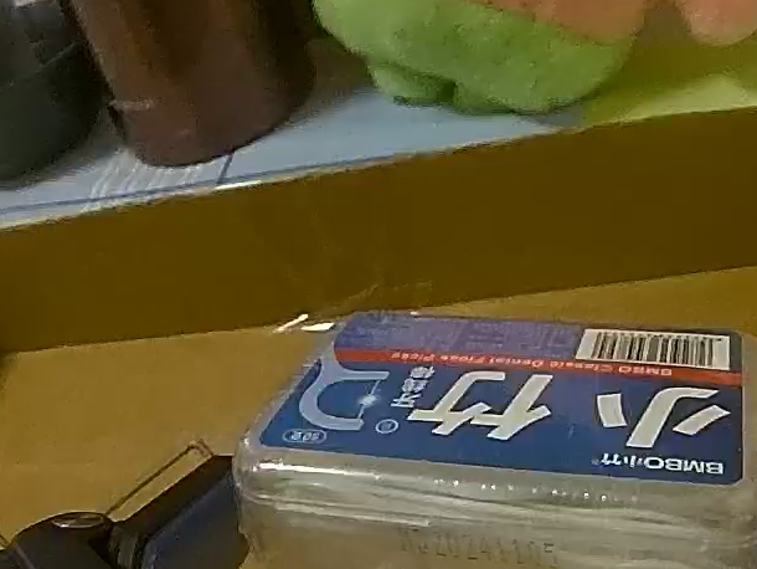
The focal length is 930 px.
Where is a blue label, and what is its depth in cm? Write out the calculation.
Location: (536, 396)
Opposite edges: (298, 381), (742, 409)
Size in pixels = √((742 − 298)² + (409 − 381)²) = 445 px
True size ≈ 6.3 cm
Depth = focal length × true size / size in pixels = 930 × 6.3 / 445 = 13.2 cm
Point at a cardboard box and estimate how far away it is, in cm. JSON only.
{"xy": [94, 352], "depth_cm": 33.5}
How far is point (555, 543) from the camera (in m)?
0.11
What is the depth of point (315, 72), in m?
0.48
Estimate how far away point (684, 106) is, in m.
0.40
